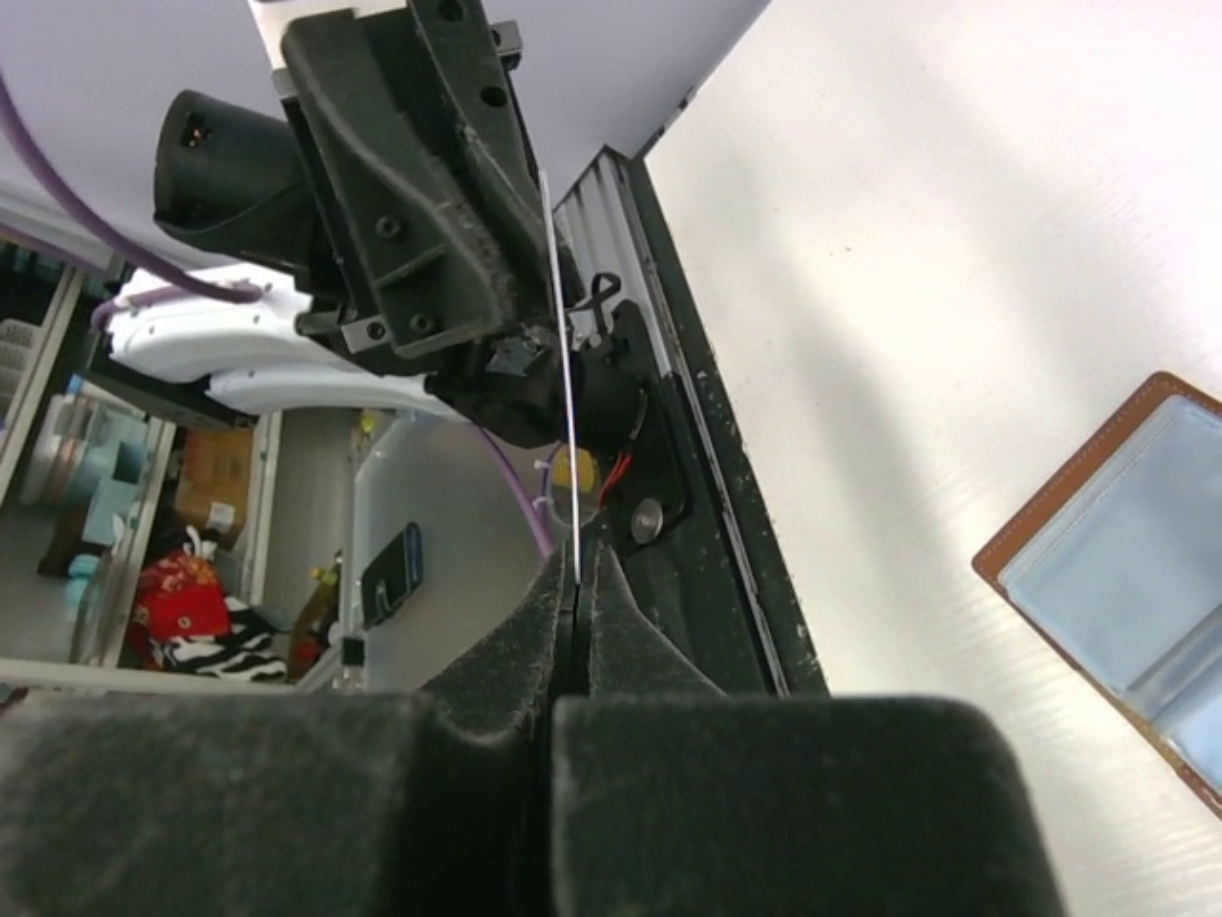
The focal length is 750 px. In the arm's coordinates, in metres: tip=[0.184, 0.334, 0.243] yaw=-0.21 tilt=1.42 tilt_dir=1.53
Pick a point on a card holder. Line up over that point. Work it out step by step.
Card holder: pixel (1110, 558)
Spot straight below the gripper: (1059, 689)
Gap right in the picture ≈ 0.033 m
Gap up in the picture ≈ 0.040 m
Picture right, in the arm's axes = (cos(yaw), sin(yaw)) = (cos(-0.21), sin(-0.21)) = (0.978, -0.208)
Picture up, in the arm's axes = (-sin(yaw), cos(yaw)) = (0.208, 0.978)
Move = gap right * picture right + gap up * picture up = 0.033 * (0.978, -0.208) + 0.040 * (0.208, 0.978) = (0.041, 0.032) m
Goal = tip + move = (0.184, 0.334) + (0.041, 0.032) = (0.225, 0.366) m
Distance to move = sqrt(0.041^2 + 0.032^2) = 0.052 m
Lined up before the move (within 0.02 m)? 0.052 >= 0.02, so no
